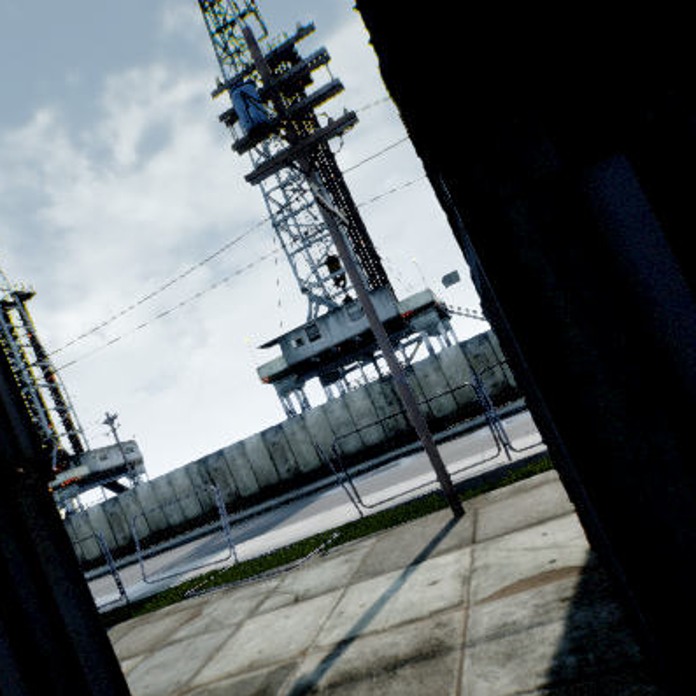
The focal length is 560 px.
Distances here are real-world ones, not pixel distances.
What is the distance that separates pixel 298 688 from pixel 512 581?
2627 mm

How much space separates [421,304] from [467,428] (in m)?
10.1

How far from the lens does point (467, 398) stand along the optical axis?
2622 centimetres

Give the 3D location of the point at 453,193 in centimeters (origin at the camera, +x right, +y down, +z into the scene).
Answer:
(30, -44, 166)

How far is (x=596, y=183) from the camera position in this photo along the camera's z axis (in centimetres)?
162

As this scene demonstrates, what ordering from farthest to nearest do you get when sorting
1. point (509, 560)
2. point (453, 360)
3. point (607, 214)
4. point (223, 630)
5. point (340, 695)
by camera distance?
point (453, 360)
point (223, 630)
point (509, 560)
point (340, 695)
point (607, 214)

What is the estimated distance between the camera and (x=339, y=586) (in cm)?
867

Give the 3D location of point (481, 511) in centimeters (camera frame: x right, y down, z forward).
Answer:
(231, 285, 971)

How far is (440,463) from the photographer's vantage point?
32.9ft

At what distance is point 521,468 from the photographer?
12140mm

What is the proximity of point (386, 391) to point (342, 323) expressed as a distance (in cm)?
589

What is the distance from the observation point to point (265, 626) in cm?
815

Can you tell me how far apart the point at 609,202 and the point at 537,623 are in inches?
184

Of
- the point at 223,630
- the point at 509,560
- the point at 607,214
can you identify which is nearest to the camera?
the point at 607,214

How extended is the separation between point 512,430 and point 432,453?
31.6 ft

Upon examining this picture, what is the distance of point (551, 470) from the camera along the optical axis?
10.5 metres

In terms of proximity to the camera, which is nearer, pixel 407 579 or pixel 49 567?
pixel 49 567

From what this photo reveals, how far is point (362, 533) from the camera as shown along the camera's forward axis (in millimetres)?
11646

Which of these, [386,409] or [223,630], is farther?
[386,409]

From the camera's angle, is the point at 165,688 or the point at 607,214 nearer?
the point at 607,214

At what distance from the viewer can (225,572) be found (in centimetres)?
1326

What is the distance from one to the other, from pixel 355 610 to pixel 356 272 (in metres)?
5.83

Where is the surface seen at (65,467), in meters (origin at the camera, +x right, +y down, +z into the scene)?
(-26.91, 11.39, 51.41)
